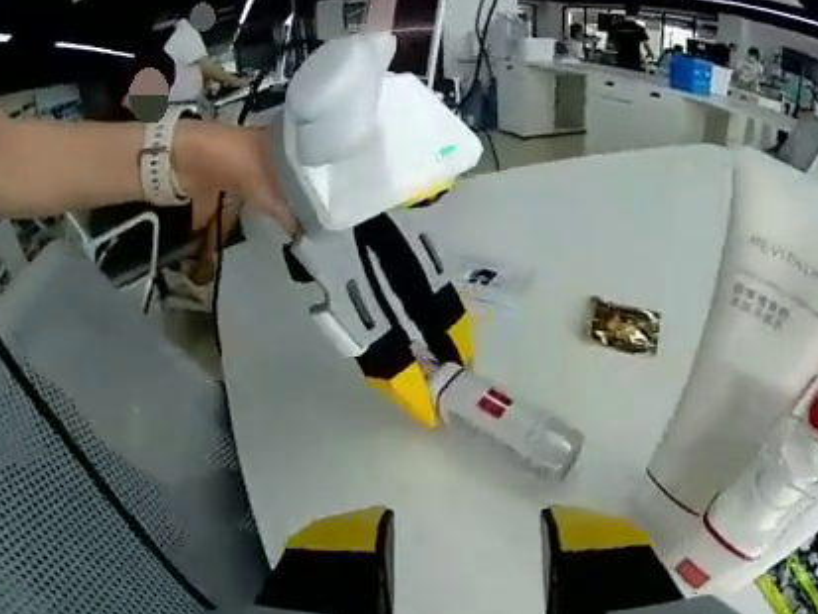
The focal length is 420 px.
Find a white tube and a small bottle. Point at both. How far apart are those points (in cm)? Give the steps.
White tube: at (807, 250), depth ≈ 9.7 cm
Small bottle: at (535, 434), depth ≈ 21.2 cm
Gap in the image plane ≈ 10.7 cm
Depth gap = 21.2 - 9.7 = 11.5 cm
Straight-line distance = √(gap in the image plane² + depth gap²) = √(10.7² + 11.5²) = 15.7 cm
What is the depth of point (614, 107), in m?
2.57
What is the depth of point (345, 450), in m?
0.24
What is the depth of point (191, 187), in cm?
18.2
